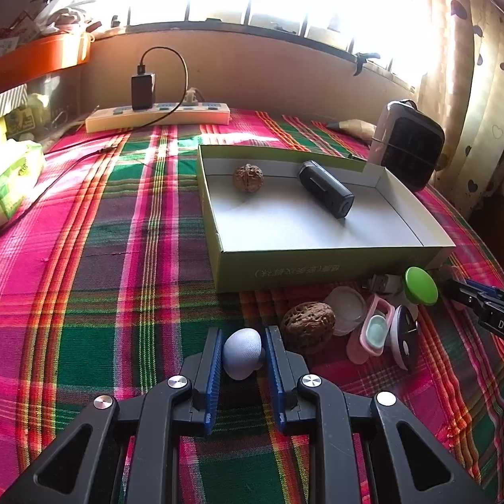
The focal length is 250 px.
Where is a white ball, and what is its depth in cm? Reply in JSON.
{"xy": [243, 354], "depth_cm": 10.4}
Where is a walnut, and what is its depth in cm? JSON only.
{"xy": [307, 325], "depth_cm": 11.5}
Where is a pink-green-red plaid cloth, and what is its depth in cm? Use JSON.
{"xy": [94, 298], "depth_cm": 13.4}
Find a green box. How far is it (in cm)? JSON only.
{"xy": [274, 237], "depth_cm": 18.9}
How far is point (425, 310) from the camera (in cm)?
16.7
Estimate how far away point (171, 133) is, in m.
0.316
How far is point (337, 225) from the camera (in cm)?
21.5
